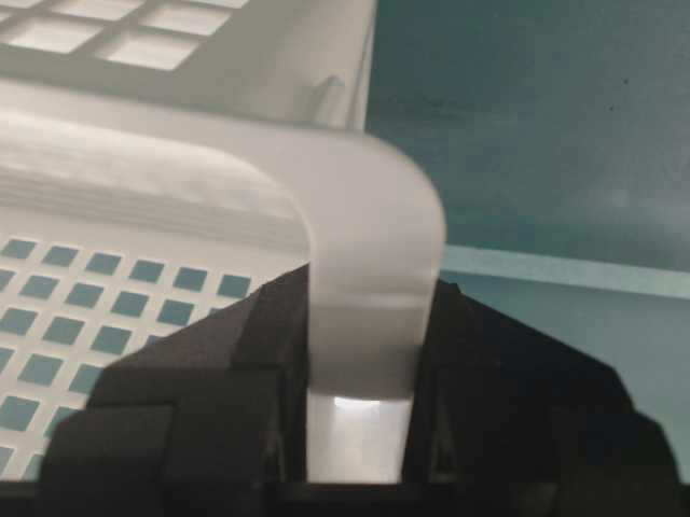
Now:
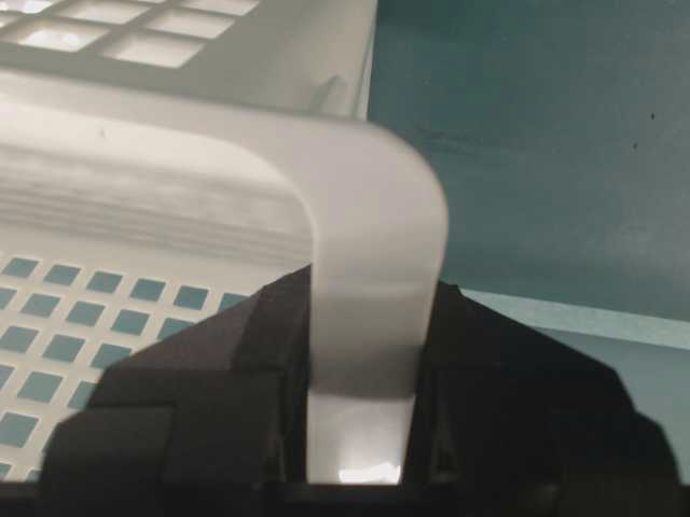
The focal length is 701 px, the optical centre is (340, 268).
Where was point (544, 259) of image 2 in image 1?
[534, 215]
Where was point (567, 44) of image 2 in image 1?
[550, 17]
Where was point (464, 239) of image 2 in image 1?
[460, 200]
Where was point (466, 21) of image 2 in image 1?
out of view
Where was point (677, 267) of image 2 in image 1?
[652, 219]
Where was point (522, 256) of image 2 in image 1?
[513, 214]
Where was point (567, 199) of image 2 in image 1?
[553, 159]
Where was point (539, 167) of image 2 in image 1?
[527, 130]
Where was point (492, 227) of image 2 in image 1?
[486, 188]
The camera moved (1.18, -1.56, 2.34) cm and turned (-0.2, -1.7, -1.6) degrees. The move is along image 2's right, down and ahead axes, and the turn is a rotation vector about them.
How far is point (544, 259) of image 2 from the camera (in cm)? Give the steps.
Match in image 1: (534, 215)
Lens distortion: small
With the camera's turn undone = (534, 215) rotated by (0.2, 1.7, 1.6) degrees = (558, 218)
Disparity in y = 218 - 259 = -41 px
Pixels from centre = 218 - 268 = -50 px
Depth = (focal length × move down - pixels from centre × move ahead) / disparity = (701 × (-1.56) - (-50) × 2.34) / (-41) = (-1093.56 - (-117)) / (-41) = -976.56 / (-41) = 23.8 cm
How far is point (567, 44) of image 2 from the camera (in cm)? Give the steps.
Match in image 1: (550, 17)
Lens distortion: small
With the camera's turn undone = (550, 17) rotated by (0.2, 1.7, 1.6) degrees = (580, 18)
Disparity in y = 18 - 44 = -26 px
Pixels from centre = 18 - 268 = -250 px
Depth = (focal length × move down - pixels from centre × move ahead) / disparity = (701 × (-1.56) - (-250) × 2.34) / (-26) = (-1093.56 - (-585)) / (-26) = -508.56 / (-26) = 19.6 cm
